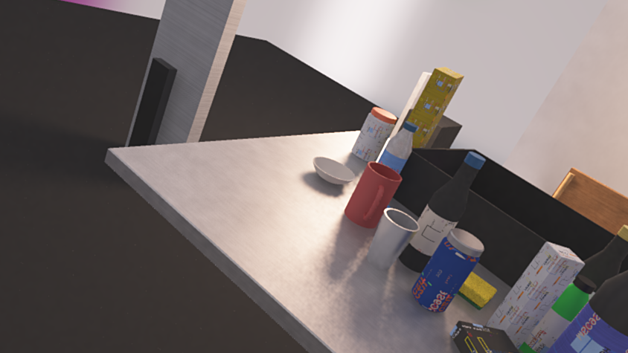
the bowl near (332, 170) distance from viewpoint: 111.7 cm.
the jar near (447, 270) camera range: 73.3 cm.
depth of the mug near (372, 195): 90.9 cm.
pixel (249, 182) camera range: 90.5 cm.
estimated depth of the cup near (391, 238): 78.9 cm.
camera range to pixel (12, 352): 130.3 cm.
